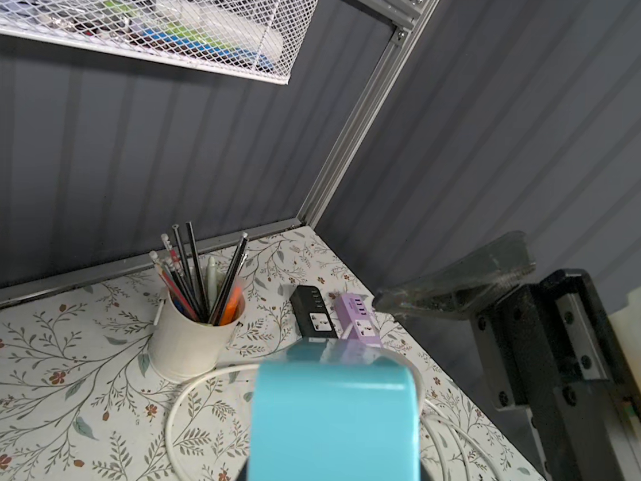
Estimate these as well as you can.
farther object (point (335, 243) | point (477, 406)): point (335, 243)
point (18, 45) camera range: 351 mm
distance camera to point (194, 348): 458 mm
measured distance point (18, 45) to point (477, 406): 857 mm
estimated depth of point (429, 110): 739 mm
